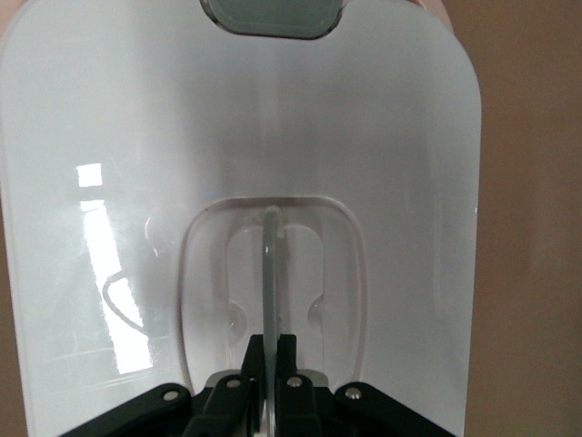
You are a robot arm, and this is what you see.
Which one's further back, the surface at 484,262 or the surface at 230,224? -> Probably the surface at 484,262.
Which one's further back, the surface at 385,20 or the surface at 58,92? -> Probably the surface at 385,20.
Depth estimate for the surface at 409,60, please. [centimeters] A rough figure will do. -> Its depth is about 22 cm.
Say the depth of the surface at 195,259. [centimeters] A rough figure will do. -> Looks like 21 cm.
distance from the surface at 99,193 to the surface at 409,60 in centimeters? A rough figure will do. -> Around 20 cm, point to point.
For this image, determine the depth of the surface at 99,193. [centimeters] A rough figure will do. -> 19 cm.
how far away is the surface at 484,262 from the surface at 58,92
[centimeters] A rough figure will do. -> Looks like 41 cm.
